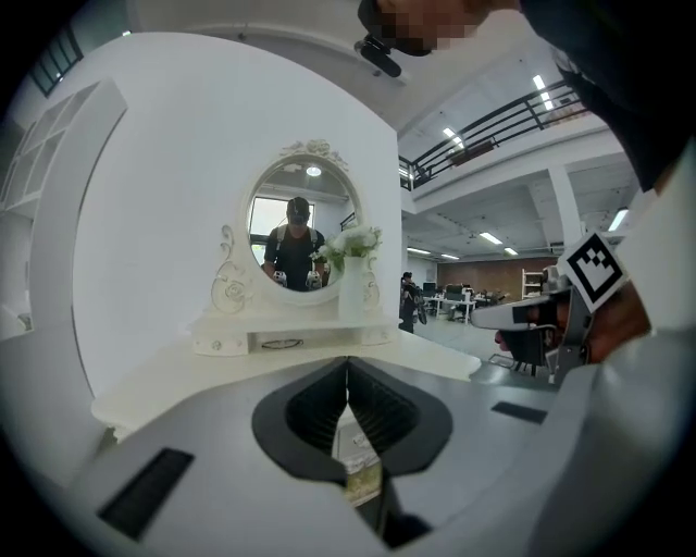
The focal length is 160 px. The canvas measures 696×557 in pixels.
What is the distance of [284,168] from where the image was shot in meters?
0.552

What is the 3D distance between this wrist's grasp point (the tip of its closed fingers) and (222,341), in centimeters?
44.3

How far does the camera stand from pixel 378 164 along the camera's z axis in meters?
0.730

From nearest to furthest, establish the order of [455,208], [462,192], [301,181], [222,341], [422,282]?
[222,341] < [301,181] < [462,192] < [455,208] < [422,282]

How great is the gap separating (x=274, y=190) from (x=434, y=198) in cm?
267.5

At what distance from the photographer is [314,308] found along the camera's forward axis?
1.925 ft

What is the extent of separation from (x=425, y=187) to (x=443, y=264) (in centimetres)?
349.3

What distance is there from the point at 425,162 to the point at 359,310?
3473 mm

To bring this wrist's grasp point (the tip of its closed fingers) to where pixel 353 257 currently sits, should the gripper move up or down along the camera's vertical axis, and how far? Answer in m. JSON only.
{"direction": "up", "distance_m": 0.125}

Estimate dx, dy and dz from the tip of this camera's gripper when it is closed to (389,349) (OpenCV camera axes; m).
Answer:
(0.146, 0.190, 0.415)

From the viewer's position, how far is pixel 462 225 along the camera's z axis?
3.342 m

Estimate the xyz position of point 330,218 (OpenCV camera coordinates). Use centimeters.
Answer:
(-5.9, -24.3, 63.8)

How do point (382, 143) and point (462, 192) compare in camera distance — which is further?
point (462, 192)

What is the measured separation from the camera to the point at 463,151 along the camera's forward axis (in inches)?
72.52

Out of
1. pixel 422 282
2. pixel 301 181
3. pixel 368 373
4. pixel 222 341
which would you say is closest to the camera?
pixel 368 373

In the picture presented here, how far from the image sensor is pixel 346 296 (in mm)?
563

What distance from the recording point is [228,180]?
454 millimetres

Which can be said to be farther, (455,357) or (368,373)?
(455,357)

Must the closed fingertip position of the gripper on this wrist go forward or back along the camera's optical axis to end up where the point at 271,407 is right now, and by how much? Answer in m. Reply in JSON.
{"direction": "back", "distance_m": 0.055}

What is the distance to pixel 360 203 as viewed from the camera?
2.163ft

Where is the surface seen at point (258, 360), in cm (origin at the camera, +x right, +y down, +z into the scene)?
(-23.5, 22.5, 39.2)

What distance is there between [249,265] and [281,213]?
8.77 inches

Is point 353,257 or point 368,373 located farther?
point 353,257

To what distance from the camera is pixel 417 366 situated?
410 millimetres

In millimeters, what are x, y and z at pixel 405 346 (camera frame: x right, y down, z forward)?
(219, 247, 552)

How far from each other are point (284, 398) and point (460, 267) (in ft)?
21.086

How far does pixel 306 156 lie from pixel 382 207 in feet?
1.317
